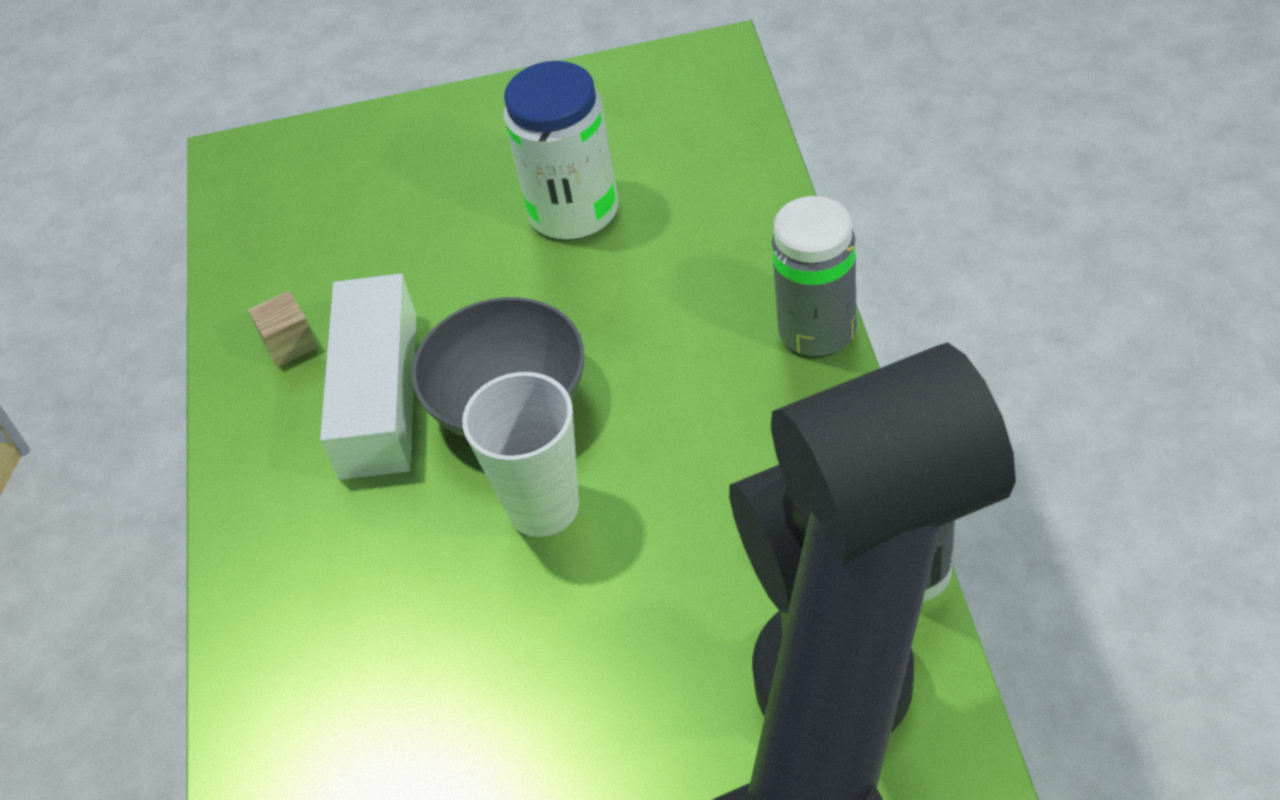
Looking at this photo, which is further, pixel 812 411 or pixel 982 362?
pixel 982 362

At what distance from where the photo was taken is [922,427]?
719 millimetres

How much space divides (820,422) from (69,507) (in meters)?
1.734

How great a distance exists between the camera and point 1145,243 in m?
2.293

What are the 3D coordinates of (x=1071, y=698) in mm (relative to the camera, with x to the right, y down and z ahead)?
(501, 347, 1867)

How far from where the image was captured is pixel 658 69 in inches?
58.60

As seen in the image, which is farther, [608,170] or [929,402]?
[608,170]

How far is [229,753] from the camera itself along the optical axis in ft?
3.586

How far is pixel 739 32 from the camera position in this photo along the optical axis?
150.8cm

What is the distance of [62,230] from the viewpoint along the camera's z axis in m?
2.576

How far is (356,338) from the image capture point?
49.25 inches

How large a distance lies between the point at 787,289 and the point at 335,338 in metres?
0.353

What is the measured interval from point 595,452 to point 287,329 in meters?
0.276

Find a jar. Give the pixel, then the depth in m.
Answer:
(560, 149), 1.277 m

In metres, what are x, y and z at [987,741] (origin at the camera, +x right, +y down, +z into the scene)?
(0.224, 0.220, 1.035)

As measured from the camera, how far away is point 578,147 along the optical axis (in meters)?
1.282

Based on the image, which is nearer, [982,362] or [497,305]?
[497,305]

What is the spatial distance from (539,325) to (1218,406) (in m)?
1.181
